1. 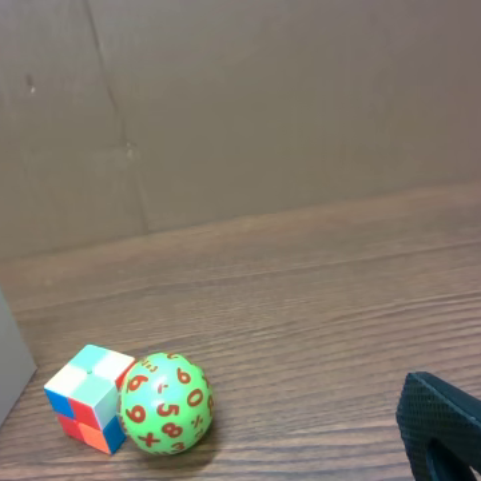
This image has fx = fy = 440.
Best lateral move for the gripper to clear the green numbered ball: right.
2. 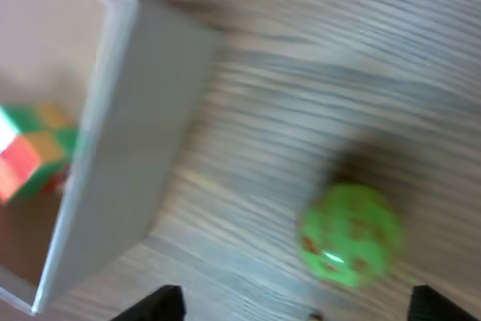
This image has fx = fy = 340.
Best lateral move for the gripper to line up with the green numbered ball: right.
